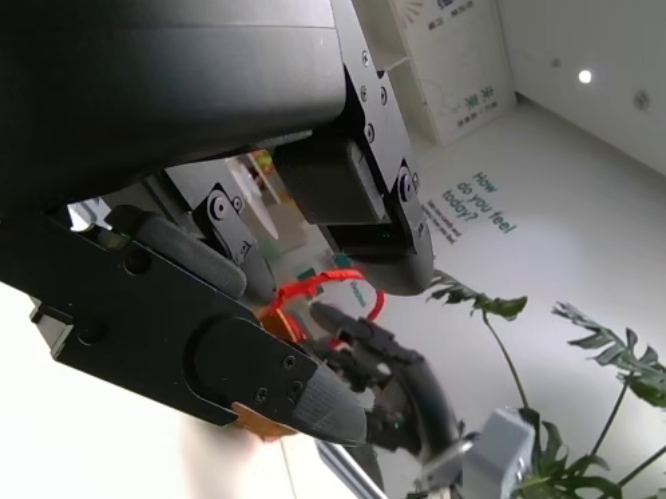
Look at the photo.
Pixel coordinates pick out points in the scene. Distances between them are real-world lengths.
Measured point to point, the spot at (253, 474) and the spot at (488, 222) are 3.17 meters apart.
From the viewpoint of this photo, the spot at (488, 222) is 3.49 meters away.
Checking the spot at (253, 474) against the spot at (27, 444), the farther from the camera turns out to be the spot at (253, 474).
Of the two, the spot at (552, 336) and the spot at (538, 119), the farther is the spot at (538, 119).
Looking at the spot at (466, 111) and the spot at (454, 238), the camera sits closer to the spot at (454, 238).
